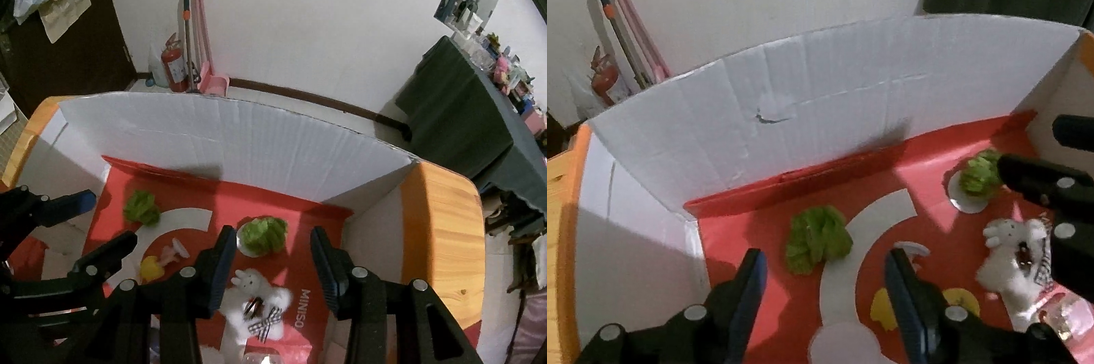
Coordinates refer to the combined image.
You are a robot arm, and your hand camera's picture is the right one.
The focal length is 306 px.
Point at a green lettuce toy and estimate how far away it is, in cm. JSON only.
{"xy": [817, 240], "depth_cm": 16.8}
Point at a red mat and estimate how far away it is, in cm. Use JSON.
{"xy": [932, 152], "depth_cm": 19.8}
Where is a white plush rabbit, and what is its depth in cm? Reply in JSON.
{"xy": [1013, 255], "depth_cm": 15.8}
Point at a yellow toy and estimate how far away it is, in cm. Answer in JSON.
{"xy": [880, 311], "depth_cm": 15.3}
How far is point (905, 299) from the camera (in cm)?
8.8
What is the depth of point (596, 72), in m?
0.889
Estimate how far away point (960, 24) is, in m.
0.115
